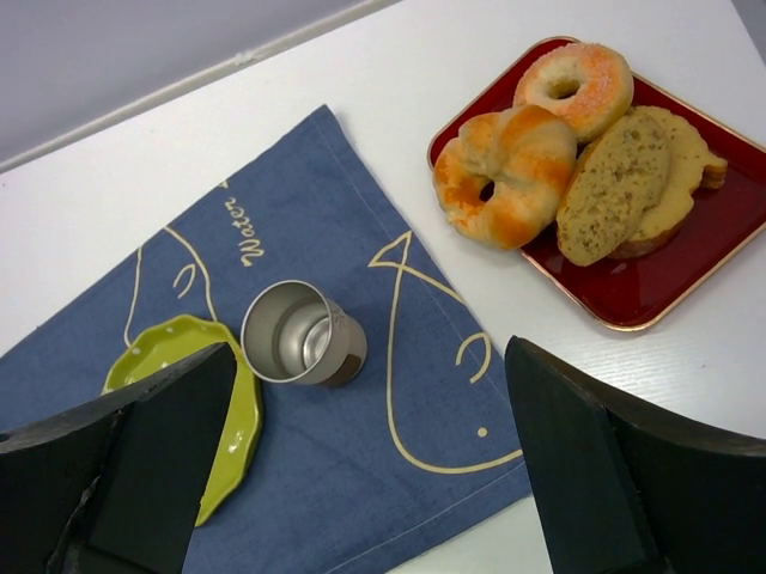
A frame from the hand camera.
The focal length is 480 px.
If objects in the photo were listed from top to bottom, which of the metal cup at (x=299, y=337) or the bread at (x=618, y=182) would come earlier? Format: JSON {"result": "the bread"}
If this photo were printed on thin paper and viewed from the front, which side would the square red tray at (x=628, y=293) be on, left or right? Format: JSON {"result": "right"}
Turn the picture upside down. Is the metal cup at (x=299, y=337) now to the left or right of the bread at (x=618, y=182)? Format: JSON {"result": "right"}
